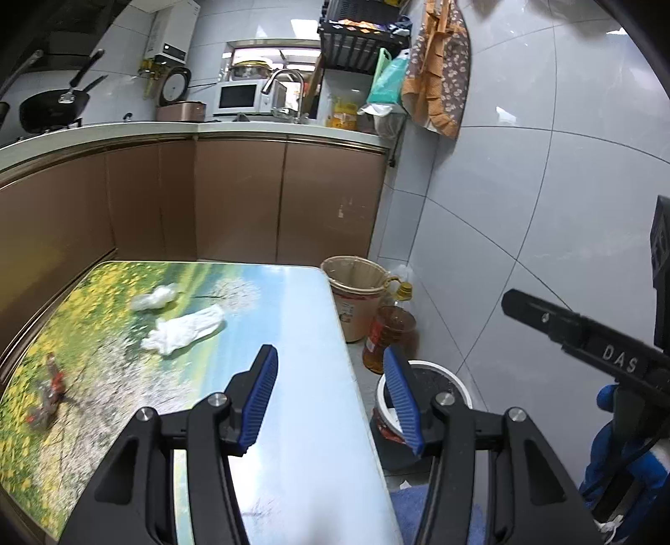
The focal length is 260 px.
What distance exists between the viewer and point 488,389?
475 mm

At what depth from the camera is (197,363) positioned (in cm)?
29.9

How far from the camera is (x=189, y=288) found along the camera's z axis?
436 mm

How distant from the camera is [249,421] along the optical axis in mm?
73

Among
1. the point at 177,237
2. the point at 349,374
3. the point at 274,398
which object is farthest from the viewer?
the point at 177,237

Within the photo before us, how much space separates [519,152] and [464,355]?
52.9cm

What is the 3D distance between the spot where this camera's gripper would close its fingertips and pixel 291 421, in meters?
0.18

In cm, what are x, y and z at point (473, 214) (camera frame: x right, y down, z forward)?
(39.6, -19.0, 62.5)

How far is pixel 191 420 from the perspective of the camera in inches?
2.46

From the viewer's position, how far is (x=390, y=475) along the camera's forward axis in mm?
567

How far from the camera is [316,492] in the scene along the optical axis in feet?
0.61

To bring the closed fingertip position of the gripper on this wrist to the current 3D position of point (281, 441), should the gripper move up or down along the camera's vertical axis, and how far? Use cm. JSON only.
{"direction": "down", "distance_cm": 13.4}

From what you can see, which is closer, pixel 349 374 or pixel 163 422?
pixel 163 422

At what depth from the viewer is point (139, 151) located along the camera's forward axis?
0.59 meters

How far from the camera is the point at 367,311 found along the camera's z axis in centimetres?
93.0

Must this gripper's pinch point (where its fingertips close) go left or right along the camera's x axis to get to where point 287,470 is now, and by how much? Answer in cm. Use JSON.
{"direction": "left", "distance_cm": 4.4}

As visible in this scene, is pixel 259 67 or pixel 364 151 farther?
pixel 259 67

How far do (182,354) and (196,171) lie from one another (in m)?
1.05

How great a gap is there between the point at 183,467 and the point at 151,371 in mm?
144

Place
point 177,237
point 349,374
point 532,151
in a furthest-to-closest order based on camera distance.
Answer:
1. point 177,237
2. point 532,151
3. point 349,374

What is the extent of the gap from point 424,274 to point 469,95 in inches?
26.71

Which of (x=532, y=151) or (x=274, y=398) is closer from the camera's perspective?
(x=274, y=398)

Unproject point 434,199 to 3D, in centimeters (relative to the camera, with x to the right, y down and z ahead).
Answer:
(38.6, -31.2, 87.4)

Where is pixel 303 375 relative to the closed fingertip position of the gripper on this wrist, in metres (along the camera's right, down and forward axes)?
(-0.036, 0.085, 0.188)

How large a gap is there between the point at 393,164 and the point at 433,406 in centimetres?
102.8

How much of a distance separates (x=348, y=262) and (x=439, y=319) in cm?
45.7

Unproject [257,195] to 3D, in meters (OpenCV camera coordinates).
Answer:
(-0.344, -0.405, 1.109)
